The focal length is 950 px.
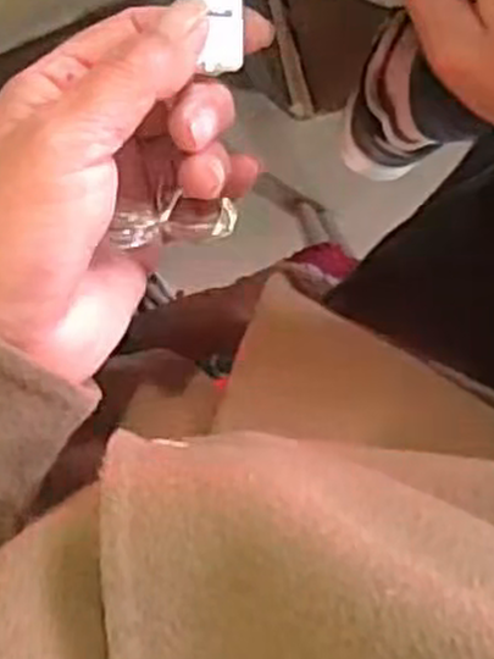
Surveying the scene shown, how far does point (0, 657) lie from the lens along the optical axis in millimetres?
212

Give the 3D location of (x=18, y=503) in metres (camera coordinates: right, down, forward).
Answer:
(-0.067, 0.050, 0.277)

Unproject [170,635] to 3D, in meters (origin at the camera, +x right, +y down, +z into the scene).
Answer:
(-0.018, 0.066, 0.216)

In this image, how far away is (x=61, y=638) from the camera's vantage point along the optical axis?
0.720 feet

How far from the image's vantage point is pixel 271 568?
214mm

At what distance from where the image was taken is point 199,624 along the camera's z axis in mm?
216

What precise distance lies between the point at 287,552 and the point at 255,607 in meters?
0.013

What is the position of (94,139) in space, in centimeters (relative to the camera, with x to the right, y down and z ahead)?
(-4.1, -5.1, 25.0)

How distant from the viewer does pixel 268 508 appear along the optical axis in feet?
0.730

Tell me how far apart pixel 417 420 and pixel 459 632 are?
0.546 ft

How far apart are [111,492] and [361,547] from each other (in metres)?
0.061

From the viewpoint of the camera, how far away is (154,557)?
8.76 inches

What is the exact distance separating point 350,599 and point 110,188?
0.404ft

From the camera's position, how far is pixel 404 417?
0.355 m

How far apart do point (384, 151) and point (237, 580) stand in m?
0.573

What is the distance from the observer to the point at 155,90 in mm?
258

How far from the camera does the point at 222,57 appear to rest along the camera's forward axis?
275 millimetres

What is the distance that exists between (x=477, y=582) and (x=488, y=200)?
22.0 centimetres
